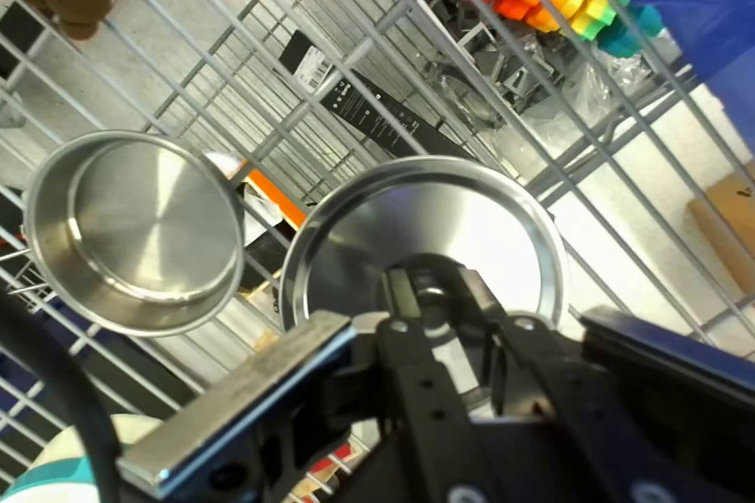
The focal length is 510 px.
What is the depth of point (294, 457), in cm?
10.7
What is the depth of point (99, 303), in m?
0.253
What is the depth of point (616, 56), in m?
0.580
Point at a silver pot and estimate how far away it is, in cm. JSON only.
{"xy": [133, 210], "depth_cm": 24.8}
